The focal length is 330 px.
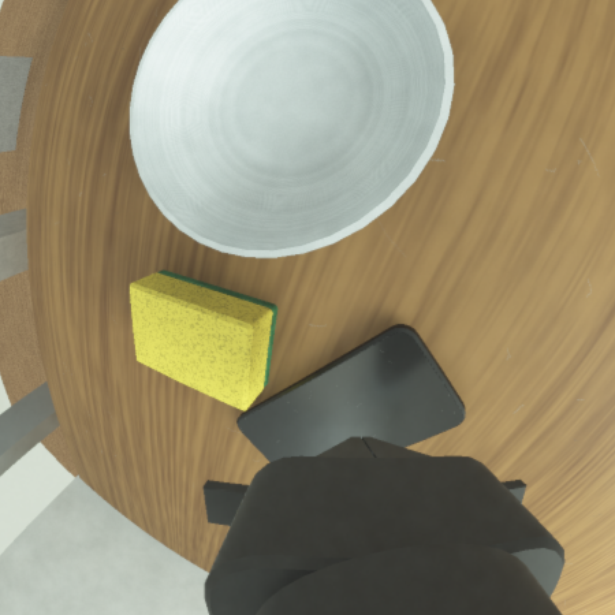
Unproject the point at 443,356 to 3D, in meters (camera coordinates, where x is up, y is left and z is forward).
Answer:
(-0.025, -0.071, 0.160)

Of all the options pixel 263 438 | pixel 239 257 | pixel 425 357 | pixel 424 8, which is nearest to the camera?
pixel 424 8

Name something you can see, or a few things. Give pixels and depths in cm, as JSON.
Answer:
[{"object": "phone", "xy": [358, 401], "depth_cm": 17.7}, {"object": "bowl", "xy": [290, 101], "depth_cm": 13.8}, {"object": "sponge", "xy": [204, 335], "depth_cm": 16.9}]

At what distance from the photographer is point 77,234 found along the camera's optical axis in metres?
0.23

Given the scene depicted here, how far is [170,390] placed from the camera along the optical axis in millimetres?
248

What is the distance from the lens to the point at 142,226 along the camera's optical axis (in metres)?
0.20

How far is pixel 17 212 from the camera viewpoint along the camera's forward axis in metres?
1.20

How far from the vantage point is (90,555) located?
1.226ft

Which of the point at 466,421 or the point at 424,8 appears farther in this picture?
the point at 466,421

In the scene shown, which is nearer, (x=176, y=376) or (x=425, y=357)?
(x=425, y=357)

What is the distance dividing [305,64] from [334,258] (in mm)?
100

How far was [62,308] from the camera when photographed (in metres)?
0.28

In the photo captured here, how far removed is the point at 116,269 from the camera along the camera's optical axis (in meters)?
0.22

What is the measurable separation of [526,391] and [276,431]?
0.16 metres

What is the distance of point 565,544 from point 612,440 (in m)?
0.13

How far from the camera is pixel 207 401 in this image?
23.5 centimetres

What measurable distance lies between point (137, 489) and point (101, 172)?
0.40 metres

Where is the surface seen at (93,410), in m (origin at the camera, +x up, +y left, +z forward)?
(-0.117, 0.262, 0.326)
